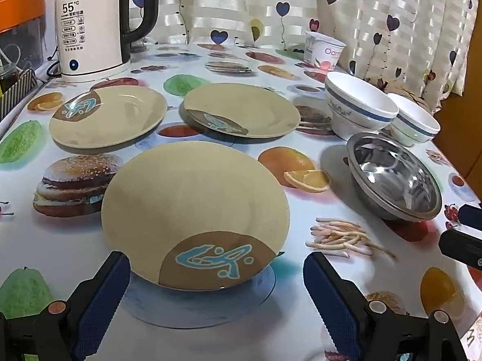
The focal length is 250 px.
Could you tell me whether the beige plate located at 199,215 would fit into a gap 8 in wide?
Yes.
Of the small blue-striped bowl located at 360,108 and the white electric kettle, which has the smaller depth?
It's the small blue-striped bowl.
